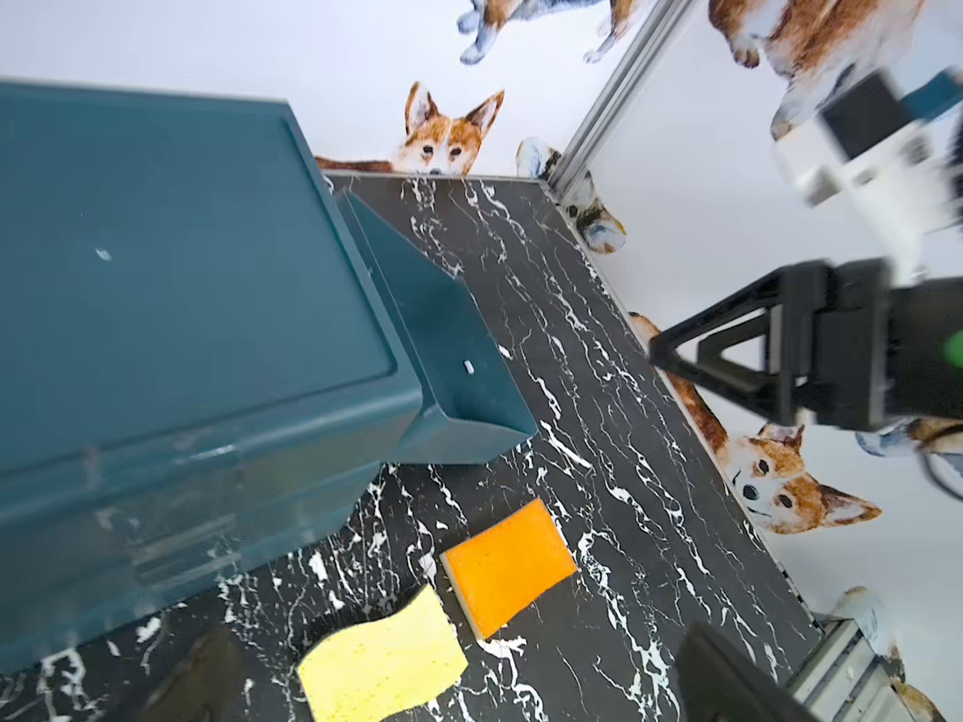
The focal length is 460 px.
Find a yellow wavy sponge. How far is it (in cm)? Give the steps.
Position in the image: (382, 673)
Opposite edges: (347, 628), (406, 709)
Apparent size = √((406 - 347)² + (709 - 628)²) = 100 px
Real size ≈ 6.6 cm
Distance from the camera = focal length · real size / apparent size = 460 · 6.6 / 100 = 30.4 cm
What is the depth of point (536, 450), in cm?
50.0
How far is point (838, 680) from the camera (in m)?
0.52
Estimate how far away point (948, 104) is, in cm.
19.7
